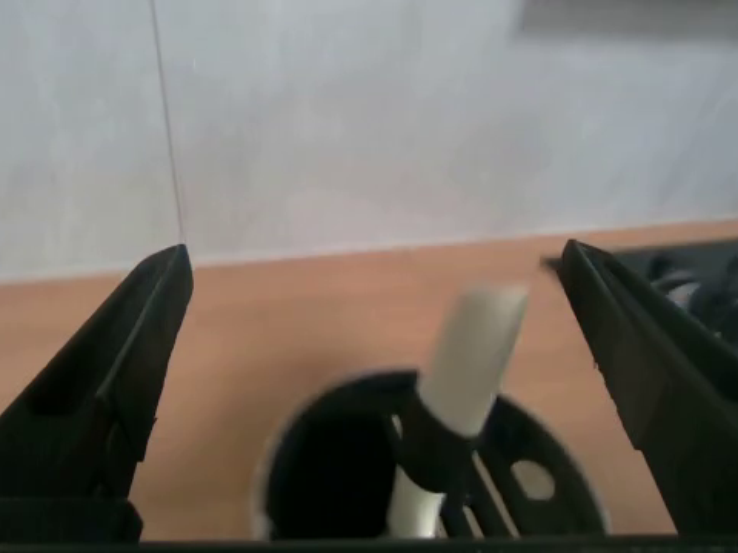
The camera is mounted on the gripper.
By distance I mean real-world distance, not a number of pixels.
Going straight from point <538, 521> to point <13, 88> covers 24.2 in.
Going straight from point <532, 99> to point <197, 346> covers 22.5 in.
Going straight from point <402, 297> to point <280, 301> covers 6.6 in.
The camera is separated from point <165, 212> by 25.5 in.
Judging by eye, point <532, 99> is 28.8 in from the camera.
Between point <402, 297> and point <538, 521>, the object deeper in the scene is point <402, 297>.
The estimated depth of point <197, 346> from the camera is 21.2 in.
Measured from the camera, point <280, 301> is 24.4 in away.
